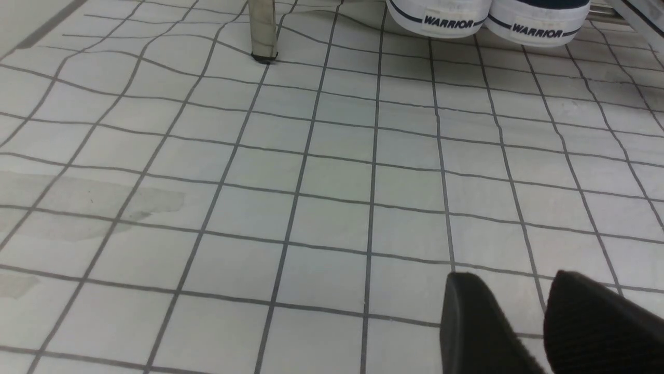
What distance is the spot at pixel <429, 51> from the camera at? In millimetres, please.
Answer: 444
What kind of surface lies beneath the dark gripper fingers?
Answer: A white tiled floor
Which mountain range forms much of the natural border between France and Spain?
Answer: The Pyrenees form much of the natural border between France and Spain.
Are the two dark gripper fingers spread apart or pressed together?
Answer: Spread apart
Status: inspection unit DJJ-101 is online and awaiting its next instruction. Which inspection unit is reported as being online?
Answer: DJJ-101
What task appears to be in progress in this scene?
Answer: The gripper appears to be moving over or inspecting a tiled floor, with nothing visibly held.
